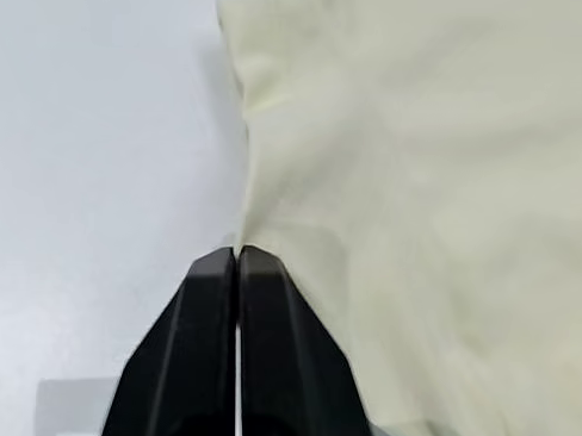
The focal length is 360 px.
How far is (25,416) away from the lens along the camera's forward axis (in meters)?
0.106

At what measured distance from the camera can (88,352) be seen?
0.381 ft

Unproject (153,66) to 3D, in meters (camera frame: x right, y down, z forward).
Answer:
(-0.057, -0.062, 0.151)

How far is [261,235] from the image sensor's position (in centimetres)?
10.9

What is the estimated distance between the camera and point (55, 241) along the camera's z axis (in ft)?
0.409

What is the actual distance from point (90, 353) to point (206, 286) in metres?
0.077

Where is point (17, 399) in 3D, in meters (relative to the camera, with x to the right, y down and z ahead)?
(-0.089, 0.059, 0.106)

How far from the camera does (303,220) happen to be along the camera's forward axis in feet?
0.375

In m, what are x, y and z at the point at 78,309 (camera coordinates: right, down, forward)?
(-0.075, 0.032, 0.120)

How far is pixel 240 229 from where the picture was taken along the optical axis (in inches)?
4.34

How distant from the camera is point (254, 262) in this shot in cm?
7.9

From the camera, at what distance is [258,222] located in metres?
0.110

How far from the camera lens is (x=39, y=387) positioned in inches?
4.30
